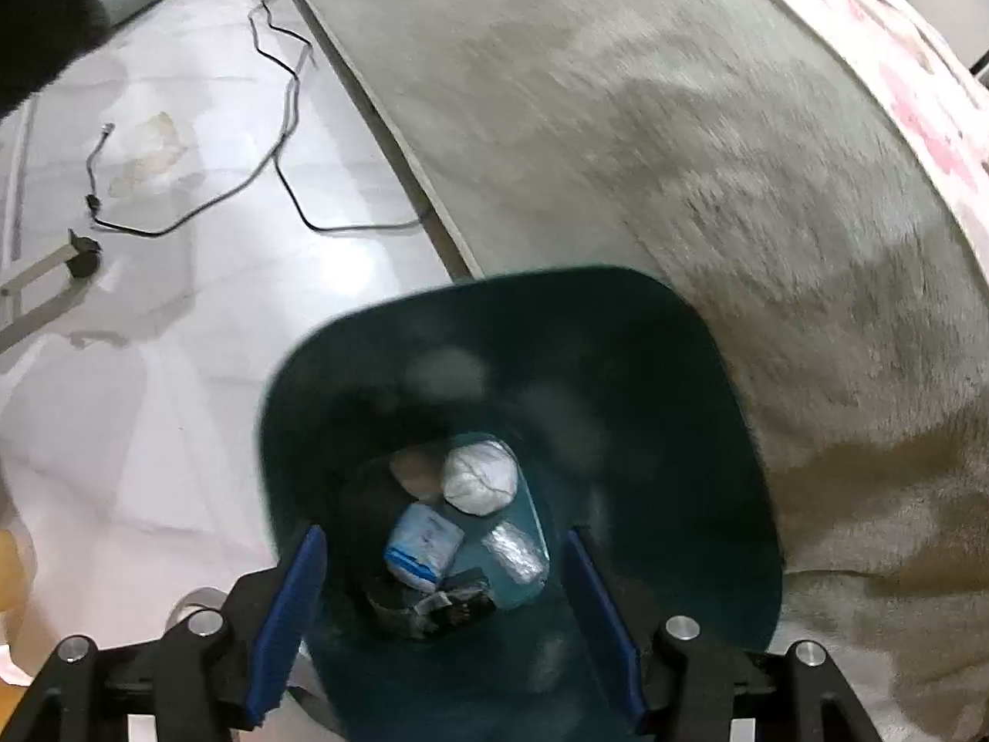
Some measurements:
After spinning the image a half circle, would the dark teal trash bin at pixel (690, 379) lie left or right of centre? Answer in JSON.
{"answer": "left"}

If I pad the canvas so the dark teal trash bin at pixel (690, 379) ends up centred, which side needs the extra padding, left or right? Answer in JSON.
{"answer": "right"}

